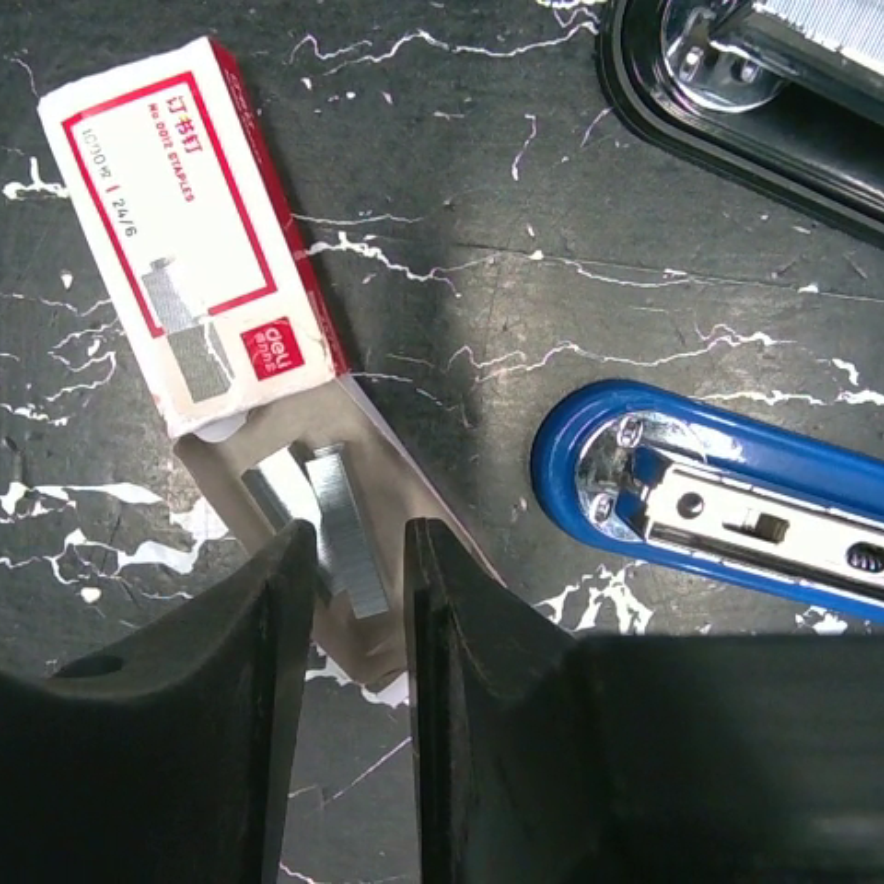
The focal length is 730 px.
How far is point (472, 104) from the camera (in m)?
0.149
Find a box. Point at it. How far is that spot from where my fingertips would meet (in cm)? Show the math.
Where the fingertips would meet: at (359, 530), depth ~ 14.9 cm
Box: at (159, 148), depth ~ 13.4 cm
Forward = object depth - fingertip depth = 13.4 - 14.9 = -1.5 cm
Right of the fingertips ~ -3.7 cm
Down from the fingertips ~ -7.3 cm
Straight-line distance = sqrt(forward**2 + right**2 + down**2) = sqrt((-1.5)**2 + (-3.7)**2 + (-7.3)**2) = 8.3 cm
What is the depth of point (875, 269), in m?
0.154
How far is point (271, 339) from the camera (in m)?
0.142
